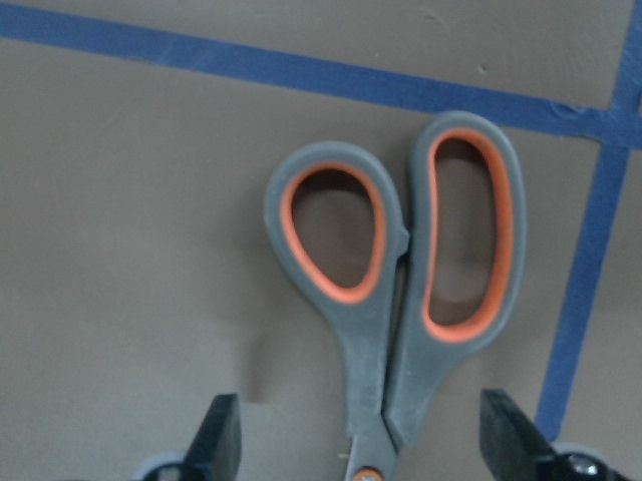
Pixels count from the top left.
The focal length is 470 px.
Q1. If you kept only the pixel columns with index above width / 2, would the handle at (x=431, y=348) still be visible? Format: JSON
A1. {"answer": "yes"}

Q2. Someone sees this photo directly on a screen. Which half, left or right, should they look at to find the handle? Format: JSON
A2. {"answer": "right"}

